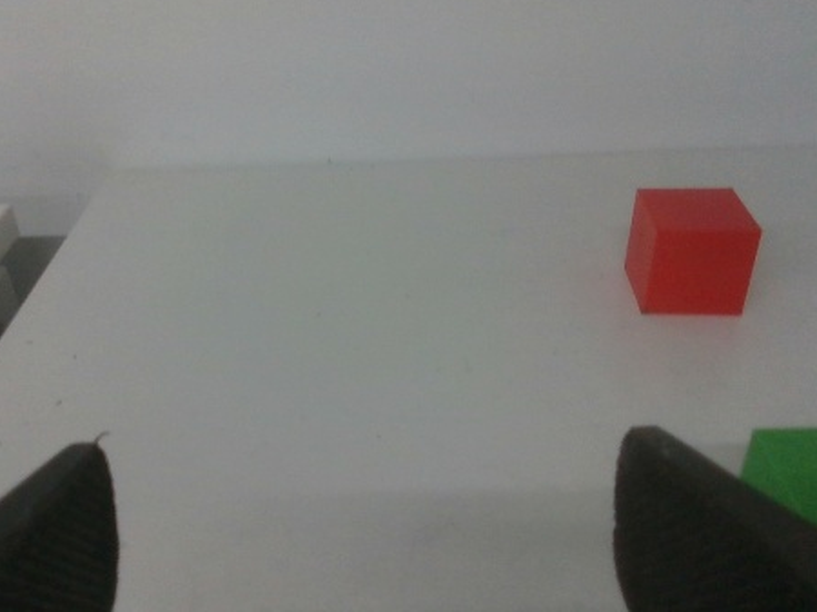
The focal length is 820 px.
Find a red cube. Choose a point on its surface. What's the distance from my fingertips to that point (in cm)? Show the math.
Where the fingertips would meet: pixel (372, 486), depth ~ 11.9 cm
Red cube: pixel (694, 236), depth ~ 41.0 cm
Ahead = object depth - fingertip depth = 41.0 - 11.9 = 29.1 cm
Right of the fingertips ~ 16.9 cm
Down from the fingertips ~ -5.5 cm
Straight-line distance = sqrt(ahead**2 + right**2 + down**2) = sqrt(29.1**2 + 16.9**2 + (-5.5)**2) = 34.1 cm
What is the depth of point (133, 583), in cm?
30.7
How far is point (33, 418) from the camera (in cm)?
39.2
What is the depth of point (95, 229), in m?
0.561
